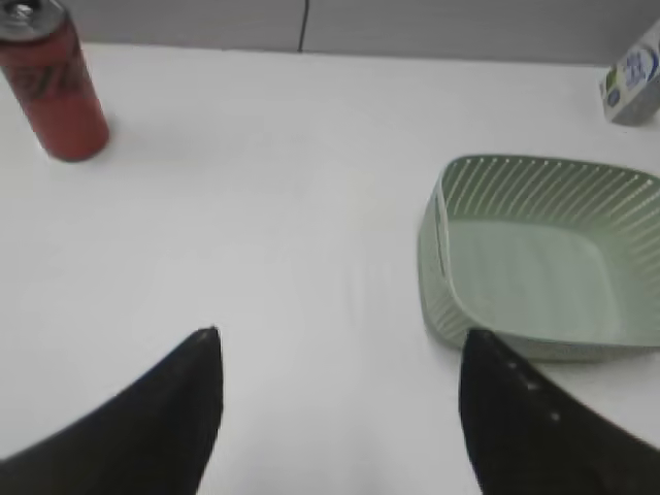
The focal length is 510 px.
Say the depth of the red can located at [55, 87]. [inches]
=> 16.3 in
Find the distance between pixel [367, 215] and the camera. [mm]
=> 519 mm
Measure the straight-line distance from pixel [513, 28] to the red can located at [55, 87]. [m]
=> 0.503 m
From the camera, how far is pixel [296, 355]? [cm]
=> 43.1 cm
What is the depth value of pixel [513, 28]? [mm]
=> 616 mm
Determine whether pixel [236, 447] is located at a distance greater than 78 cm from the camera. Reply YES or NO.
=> NO
